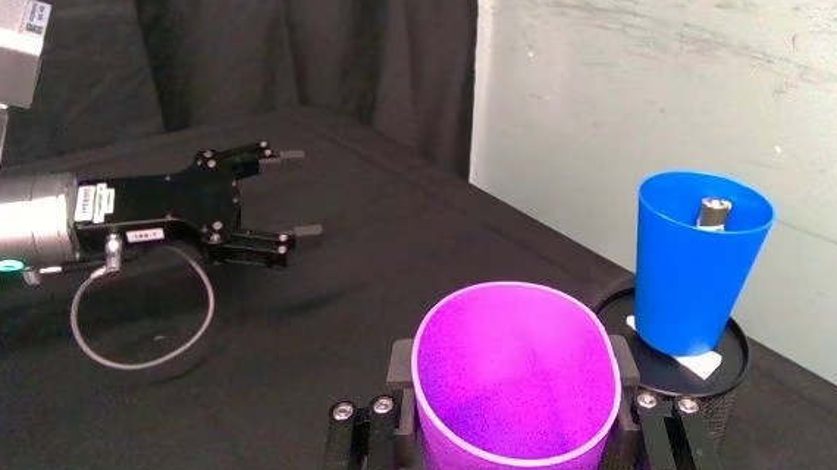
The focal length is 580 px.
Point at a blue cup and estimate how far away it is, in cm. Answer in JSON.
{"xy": [693, 270], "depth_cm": 26.6}
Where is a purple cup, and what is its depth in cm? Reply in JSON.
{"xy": [514, 366], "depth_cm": 16.7}
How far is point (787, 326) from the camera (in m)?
0.744
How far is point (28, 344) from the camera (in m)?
0.426
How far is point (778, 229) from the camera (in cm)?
71.7
